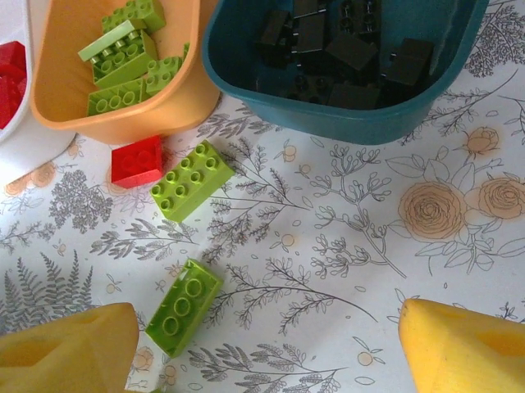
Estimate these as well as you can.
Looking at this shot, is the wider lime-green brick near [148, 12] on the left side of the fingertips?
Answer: yes
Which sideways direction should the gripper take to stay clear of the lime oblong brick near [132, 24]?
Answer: right
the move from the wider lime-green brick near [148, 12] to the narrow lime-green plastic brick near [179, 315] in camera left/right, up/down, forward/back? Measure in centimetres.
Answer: right by 5.3, then down by 26.7, then back by 8.3
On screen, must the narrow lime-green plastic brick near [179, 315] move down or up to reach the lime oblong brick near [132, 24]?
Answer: up
